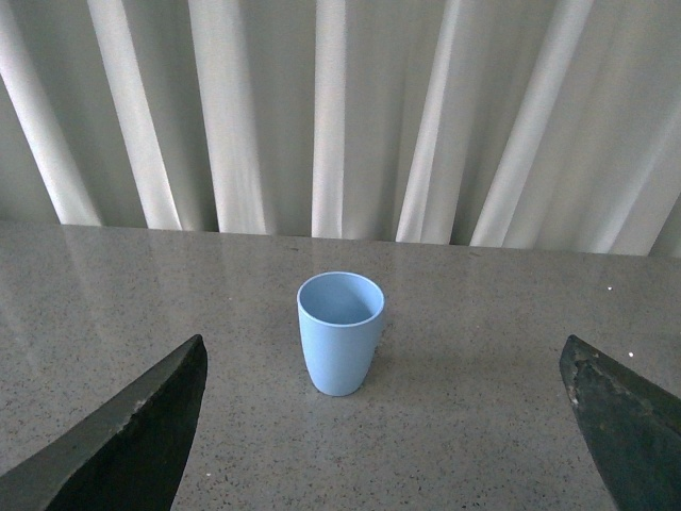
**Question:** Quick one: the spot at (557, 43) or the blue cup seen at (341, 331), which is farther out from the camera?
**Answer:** The spot at (557, 43)

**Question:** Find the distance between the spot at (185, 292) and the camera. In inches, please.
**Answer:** 21.7 inches

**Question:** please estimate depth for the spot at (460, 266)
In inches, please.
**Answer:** 24.6 inches

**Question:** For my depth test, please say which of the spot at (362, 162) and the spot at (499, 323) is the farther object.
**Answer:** The spot at (362, 162)

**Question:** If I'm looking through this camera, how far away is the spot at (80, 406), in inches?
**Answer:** 15.6 inches

